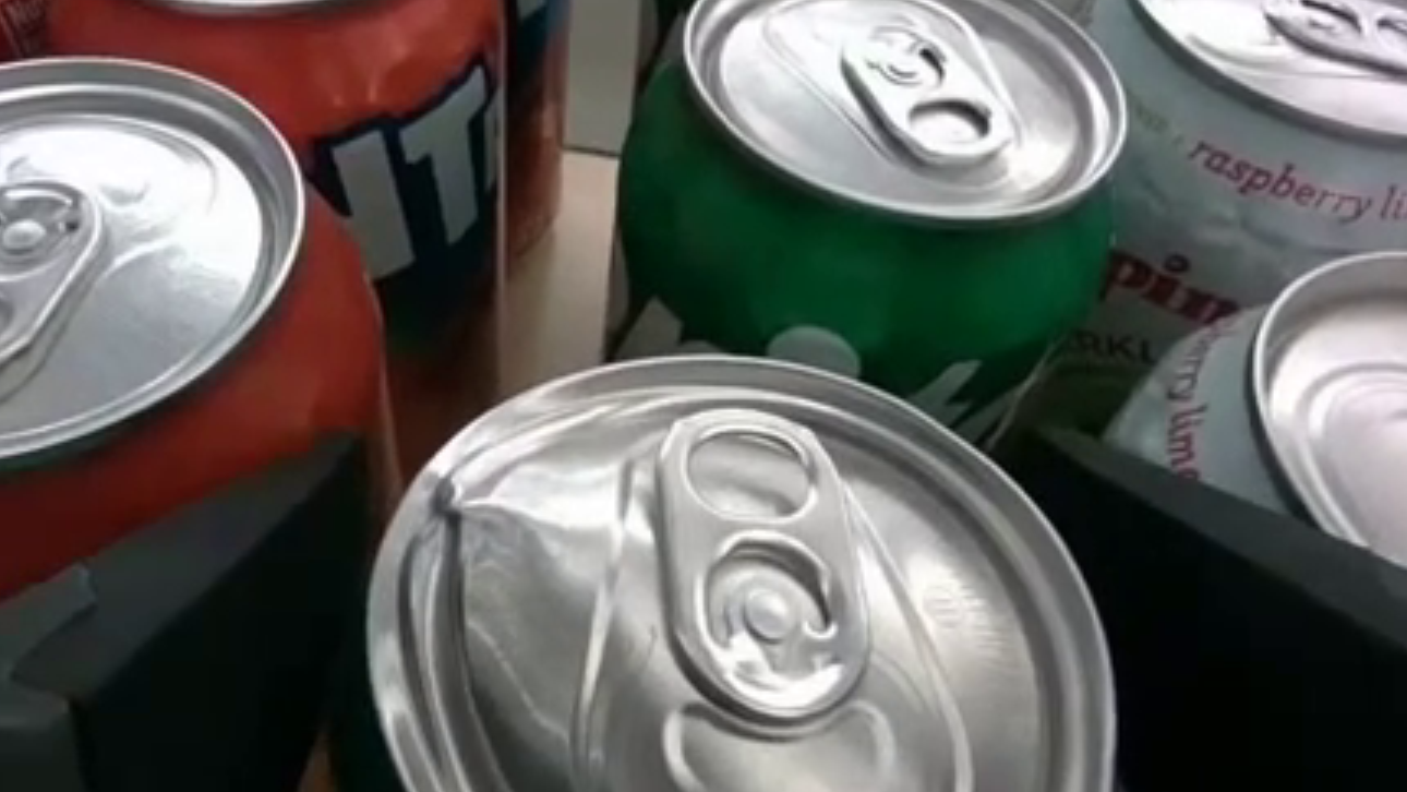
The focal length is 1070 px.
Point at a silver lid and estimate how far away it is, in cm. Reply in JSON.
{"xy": [741, 662], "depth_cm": 6.6}
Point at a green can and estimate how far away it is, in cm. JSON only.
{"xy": [872, 145], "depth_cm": 12.0}
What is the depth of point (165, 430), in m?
0.09
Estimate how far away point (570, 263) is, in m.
0.27
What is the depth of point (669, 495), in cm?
7.2
